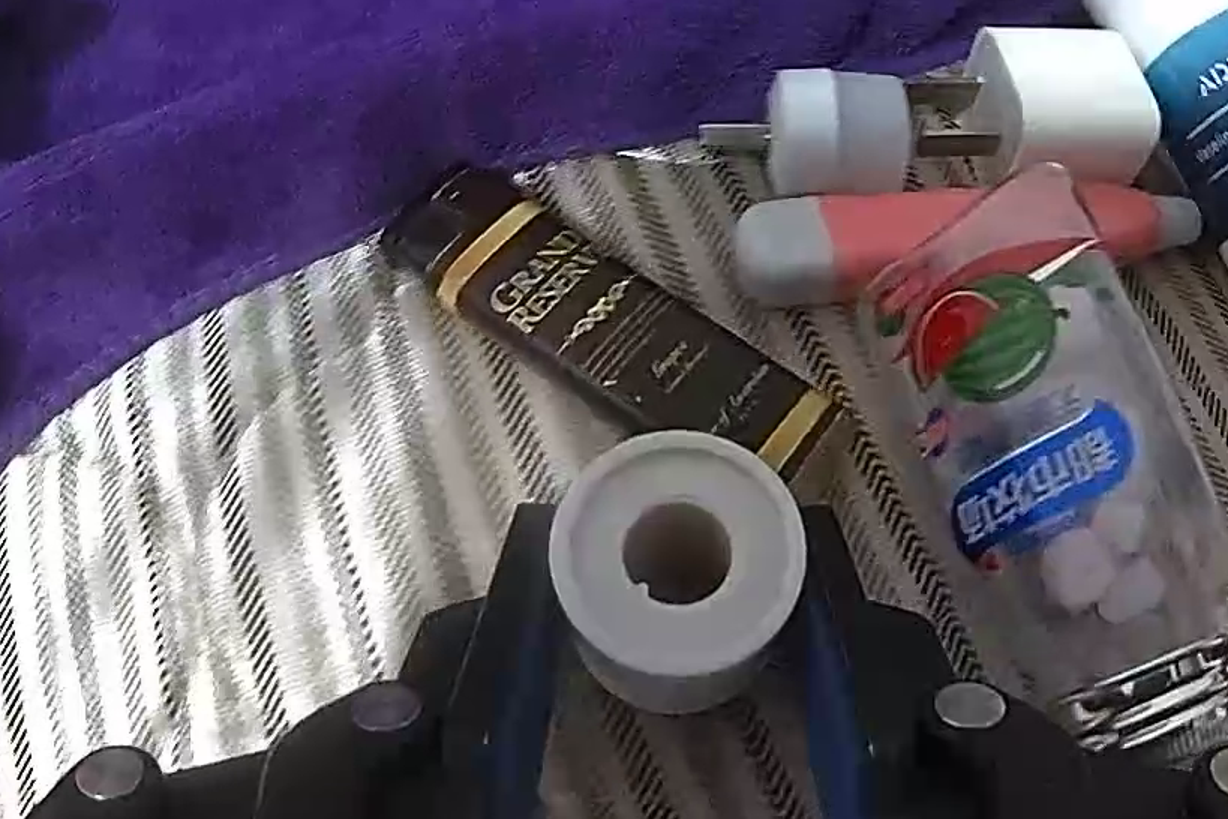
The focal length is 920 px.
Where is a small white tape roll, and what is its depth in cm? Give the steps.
Location: (673, 552)
Opposite edges: (564, 497), (777, 634)
Span in the image = sqrt((777 - 564)^2 + (634 - 497)^2) = 253 px
Real span ≈ 2.8 cm
Distance from the camera = focal length * real span / span in the image = 920 * 2.8 / 253 = 10.2 cm
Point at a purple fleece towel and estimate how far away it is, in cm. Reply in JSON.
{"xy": [158, 78], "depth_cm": 17.0}
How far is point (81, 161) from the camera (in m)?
0.12
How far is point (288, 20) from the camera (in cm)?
17.9
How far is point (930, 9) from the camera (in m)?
0.16
